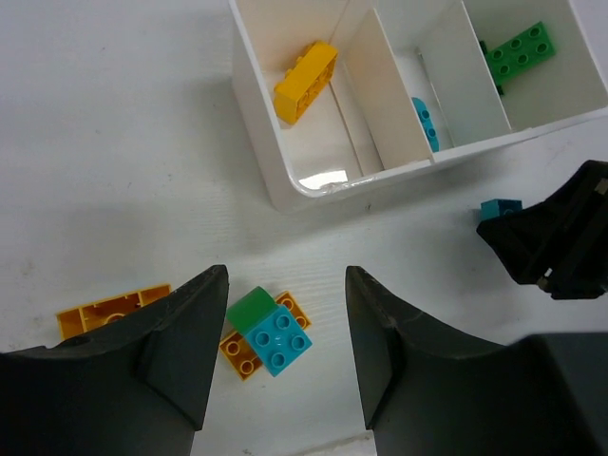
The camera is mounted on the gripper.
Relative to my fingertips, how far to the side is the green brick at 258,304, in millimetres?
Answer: left 26
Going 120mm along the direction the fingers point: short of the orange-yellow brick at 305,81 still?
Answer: Yes
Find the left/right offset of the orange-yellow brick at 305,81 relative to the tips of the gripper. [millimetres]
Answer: right 6
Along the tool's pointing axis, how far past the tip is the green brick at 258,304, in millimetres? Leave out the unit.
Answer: 38
